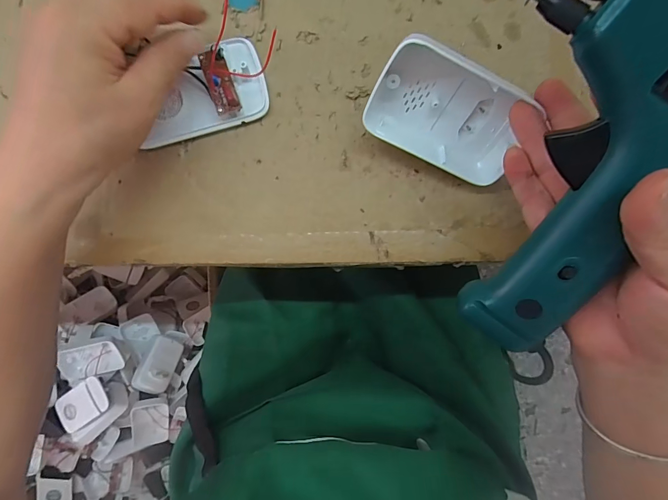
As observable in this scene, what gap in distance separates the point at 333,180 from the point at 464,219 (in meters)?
0.094

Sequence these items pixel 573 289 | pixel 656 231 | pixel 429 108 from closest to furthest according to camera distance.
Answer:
1. pixel 656 231
2. pixel 573 289
3. pixel 429 108

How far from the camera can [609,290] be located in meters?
0.187

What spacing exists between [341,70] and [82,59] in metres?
0.155

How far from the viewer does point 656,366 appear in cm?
17.6

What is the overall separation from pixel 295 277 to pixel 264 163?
0.189 metres

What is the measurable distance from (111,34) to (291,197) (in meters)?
0.129

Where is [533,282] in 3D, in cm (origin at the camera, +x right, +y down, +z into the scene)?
(9.8, 1.6, 19.1)

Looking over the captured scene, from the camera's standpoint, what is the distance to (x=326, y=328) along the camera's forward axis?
17.25 inches

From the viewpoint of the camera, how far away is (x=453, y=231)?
0.868 feet

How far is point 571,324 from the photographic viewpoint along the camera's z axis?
0.677ft

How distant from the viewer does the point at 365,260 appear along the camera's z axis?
10.40 inches

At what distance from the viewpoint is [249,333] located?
41.4 centimetres

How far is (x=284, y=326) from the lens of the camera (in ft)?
1.368

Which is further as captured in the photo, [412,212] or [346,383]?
[346,383]

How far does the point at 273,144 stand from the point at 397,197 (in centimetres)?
9.3

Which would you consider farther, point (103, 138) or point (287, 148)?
point (287, 148)

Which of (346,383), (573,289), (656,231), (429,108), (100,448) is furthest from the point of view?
(100,448)

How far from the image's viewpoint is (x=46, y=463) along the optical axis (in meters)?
0.649

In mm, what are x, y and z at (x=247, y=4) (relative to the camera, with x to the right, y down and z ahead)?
(-59, -170, 266)

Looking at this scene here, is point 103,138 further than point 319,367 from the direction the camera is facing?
No

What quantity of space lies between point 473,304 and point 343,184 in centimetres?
11.6

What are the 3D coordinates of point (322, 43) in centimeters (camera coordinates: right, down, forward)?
(-0.8, -14.4, 26.8)
